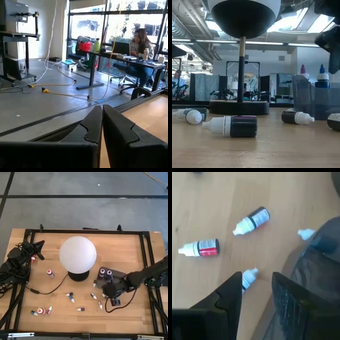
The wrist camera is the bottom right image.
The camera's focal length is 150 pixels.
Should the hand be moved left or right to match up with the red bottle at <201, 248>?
left

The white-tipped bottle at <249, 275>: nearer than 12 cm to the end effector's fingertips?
yes

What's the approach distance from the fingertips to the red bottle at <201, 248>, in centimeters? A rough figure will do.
7 cm

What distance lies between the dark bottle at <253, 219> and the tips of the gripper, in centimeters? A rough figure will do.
9 cm

